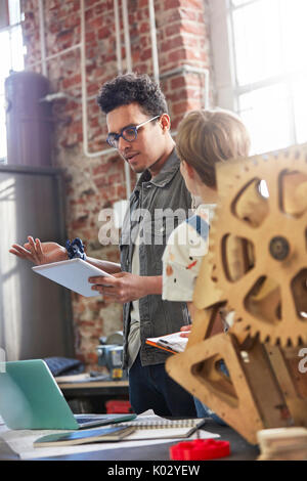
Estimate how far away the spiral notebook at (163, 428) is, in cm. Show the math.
Edges: (127, 425), (205, 421)
Actual span ≈ 16.6 cm
Span in pixels = √((205 − 127)² + (425 − 421)²) = 78 px
Focal length ≈ 680 px
Depth = focal length × actual span / span in pixels = 680 × 16.6 / 78 = 144.7 cm
